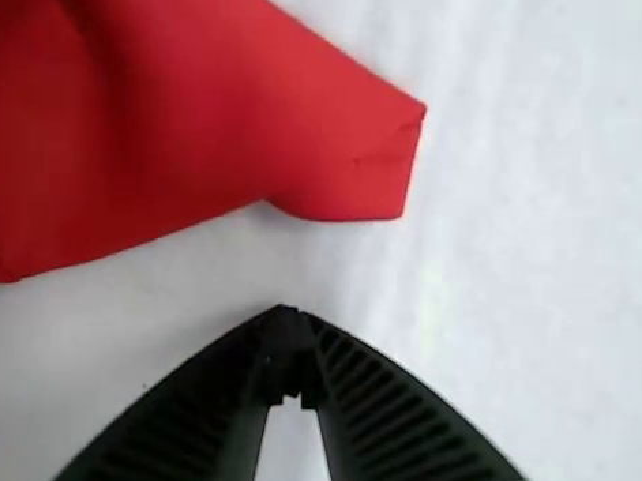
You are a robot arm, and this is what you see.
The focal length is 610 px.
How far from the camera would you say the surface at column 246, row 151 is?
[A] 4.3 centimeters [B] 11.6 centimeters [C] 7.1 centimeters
[B] 11.6 centimeters
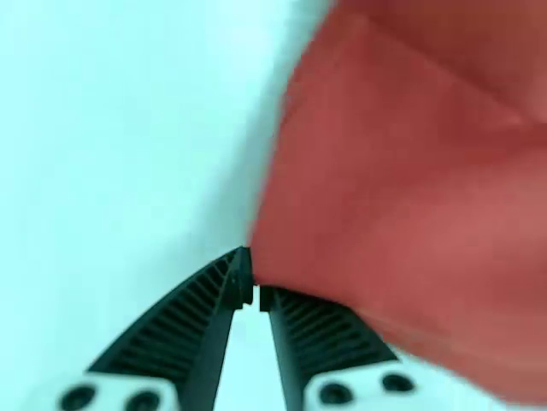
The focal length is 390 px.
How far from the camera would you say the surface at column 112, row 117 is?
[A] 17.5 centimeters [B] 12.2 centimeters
[A] 17.5 centimeters
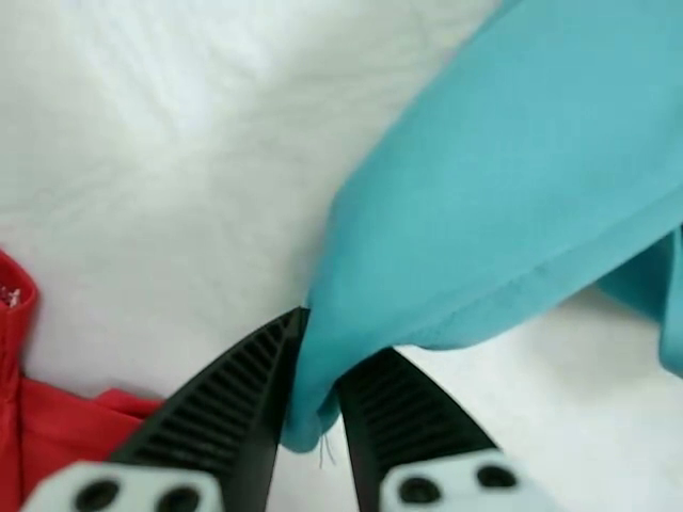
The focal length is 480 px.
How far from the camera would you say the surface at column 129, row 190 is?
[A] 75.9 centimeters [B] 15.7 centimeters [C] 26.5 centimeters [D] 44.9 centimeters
[B] 15.7 centimeters
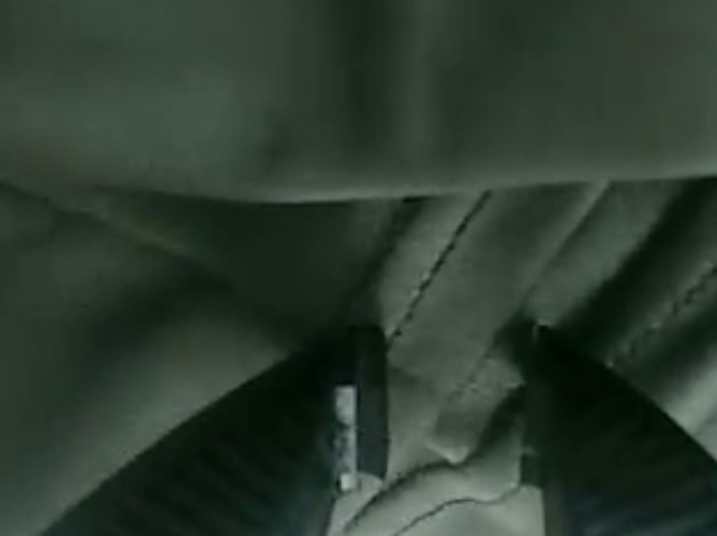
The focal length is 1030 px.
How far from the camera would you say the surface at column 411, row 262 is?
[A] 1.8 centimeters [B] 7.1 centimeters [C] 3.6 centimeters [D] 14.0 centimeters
[D] 14.0 centimeters
